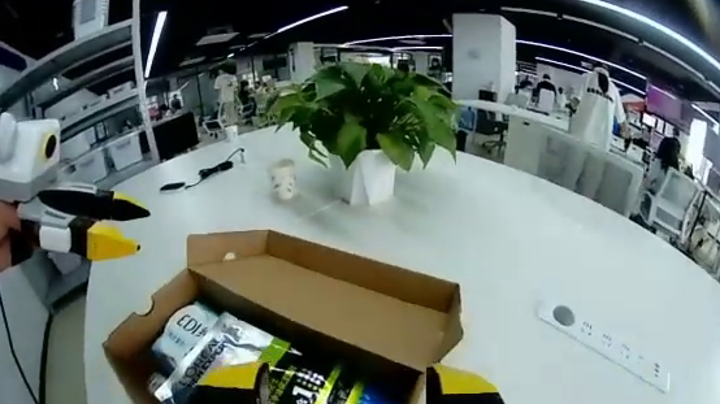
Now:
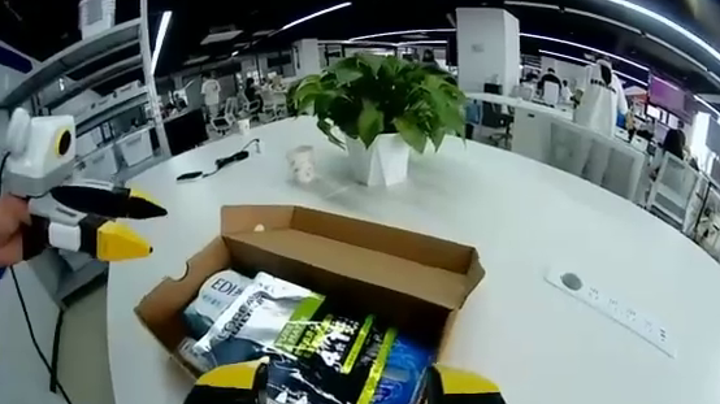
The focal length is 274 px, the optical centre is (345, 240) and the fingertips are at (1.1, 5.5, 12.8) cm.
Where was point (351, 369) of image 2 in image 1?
out of view
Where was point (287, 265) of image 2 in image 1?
[252, 307]
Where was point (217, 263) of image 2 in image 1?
[184, 296]
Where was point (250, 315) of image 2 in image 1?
[211, 361]
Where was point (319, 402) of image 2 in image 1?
out of view
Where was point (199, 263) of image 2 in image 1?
[165, 297]
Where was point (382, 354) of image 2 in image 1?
out of view
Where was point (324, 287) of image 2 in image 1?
[288, 334]
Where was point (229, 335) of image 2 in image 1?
[190, 382]
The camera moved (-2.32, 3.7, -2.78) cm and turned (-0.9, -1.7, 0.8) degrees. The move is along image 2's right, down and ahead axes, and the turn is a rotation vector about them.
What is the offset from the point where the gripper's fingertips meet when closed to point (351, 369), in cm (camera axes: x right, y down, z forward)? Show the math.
In image 1: out of view, so can't triangulate
Depth: about 20.1 cm
Right of the camera: about 0.5 cm
Down from the camera: about 10.3 cm
From the fingertips = (right, down, depth) - fingertips = (0.5, 10.3, 20.1) - (1.1, 5.5, 12.8) = (-0.6, 4.8, 7.3) cm
If I closed now, would that point be between the fingertips? no
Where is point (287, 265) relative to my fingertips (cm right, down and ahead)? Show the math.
In image 1: (252, 307)
Lens distortion: too large to triangulate
Depth: about 28.5 cm
Right of the camera = (x - centre x) * depth / focal length = (287 - 345) * 28.5 / 274 = -6.0 cm
Down from the camera = (y - centre y) * depth / focal length = (265 - 240) * 28.5 / 274 = 2.6 cm
From the fingertips = (right, down, depth) - fingertips = (-6.0, 2.6, 28.5) - (1.1, 5.5, 12.8) = (-7.1, -2.9, 15.7) cm
If I closed now, would that point be between the fingertips? no
